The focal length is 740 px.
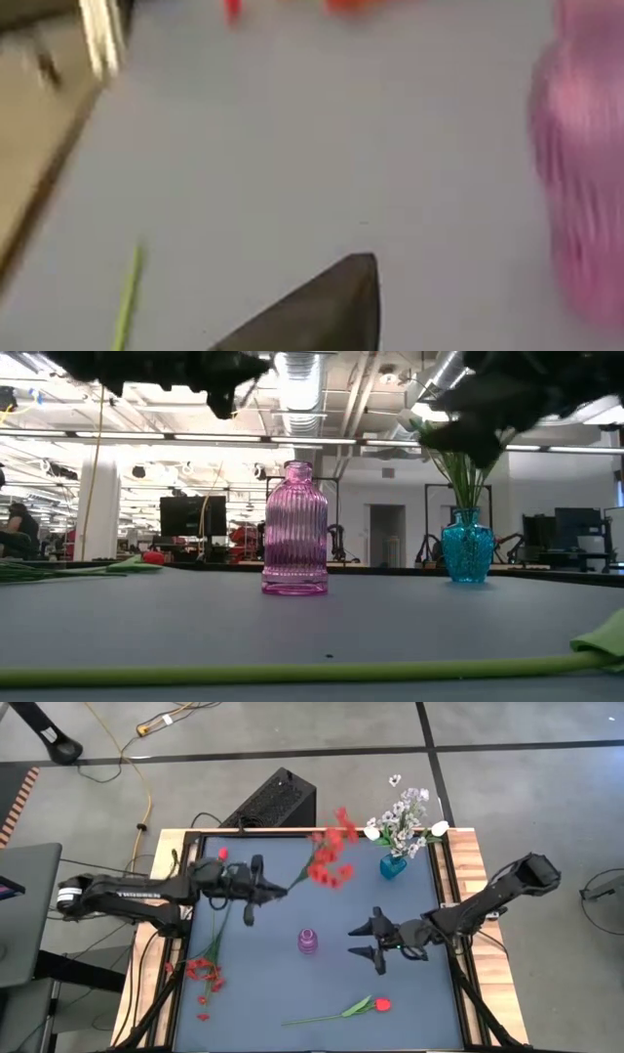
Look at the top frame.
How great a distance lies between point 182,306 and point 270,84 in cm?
17.3

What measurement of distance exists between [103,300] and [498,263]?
19.5 cm

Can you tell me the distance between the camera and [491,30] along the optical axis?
17.22 inches

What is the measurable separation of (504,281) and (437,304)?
0.097ft

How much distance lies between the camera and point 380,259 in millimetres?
332

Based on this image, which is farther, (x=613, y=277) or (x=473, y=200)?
(x=473, y=200)

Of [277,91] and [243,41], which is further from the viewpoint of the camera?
[243,41]

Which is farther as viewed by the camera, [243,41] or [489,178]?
[243,41]

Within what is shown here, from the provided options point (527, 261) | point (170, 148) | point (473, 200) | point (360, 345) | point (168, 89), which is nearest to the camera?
point (360, 345)

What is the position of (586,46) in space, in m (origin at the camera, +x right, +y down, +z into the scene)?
(0.081, -0.038, 0.205)

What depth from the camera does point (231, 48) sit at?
0.536m

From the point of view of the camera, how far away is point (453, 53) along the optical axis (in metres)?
0.433

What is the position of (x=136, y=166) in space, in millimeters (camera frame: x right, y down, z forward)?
(-100, -6, 464)

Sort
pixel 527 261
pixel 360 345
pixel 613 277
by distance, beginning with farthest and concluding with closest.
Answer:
pixel 527 261
pixel 613 277
pixel 360 345

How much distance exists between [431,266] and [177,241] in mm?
142

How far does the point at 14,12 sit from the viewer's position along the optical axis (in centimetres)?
69.2

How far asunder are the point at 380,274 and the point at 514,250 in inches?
2.36

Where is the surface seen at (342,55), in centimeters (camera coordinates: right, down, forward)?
(2.1, -7.7, 47.6)

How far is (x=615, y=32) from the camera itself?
197 mm

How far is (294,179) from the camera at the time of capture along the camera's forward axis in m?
0.397

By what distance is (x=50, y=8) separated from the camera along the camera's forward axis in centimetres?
67.3

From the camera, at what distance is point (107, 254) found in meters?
0.410

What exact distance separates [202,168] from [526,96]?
18.7 centimetres
